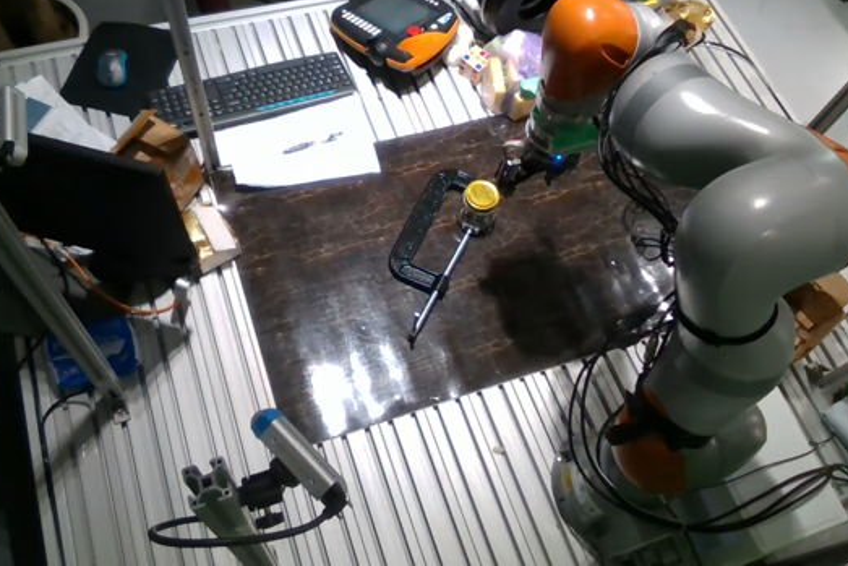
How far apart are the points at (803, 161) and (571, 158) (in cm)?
56.4
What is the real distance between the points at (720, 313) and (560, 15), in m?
0.452
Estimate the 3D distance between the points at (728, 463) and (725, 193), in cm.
41.4
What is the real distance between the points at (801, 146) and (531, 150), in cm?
50.0
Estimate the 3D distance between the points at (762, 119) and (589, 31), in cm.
25.4
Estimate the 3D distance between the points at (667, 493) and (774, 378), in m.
0.222
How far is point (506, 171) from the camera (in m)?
1.238
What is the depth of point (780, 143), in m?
0.775
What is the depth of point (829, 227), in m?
0.697
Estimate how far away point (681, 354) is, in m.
0.882
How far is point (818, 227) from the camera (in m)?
0.695
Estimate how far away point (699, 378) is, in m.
0.867
